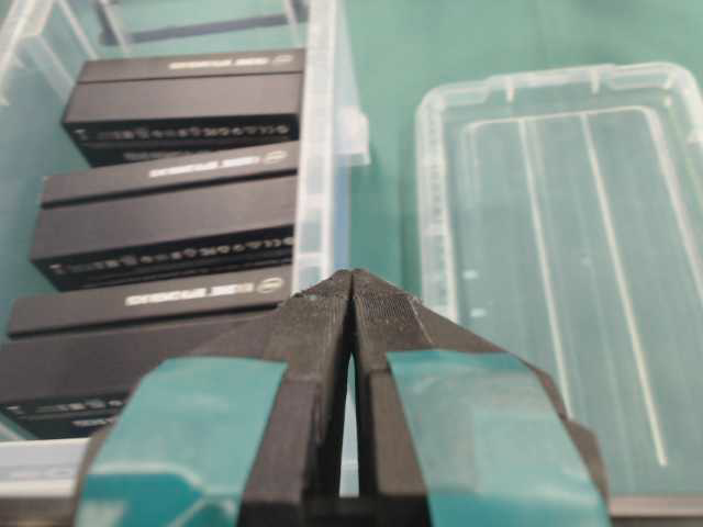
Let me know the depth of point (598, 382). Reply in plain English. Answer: 399 millimeters, roughly.
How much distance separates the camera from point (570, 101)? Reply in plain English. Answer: Point (570, 101) sits about 522 millimeters away.
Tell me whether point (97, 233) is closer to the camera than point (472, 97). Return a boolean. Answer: True
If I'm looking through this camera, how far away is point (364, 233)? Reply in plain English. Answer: Around 484 millimeters.
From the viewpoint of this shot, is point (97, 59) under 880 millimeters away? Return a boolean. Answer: True
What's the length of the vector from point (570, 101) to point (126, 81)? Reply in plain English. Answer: Looks like 318 millimeters.
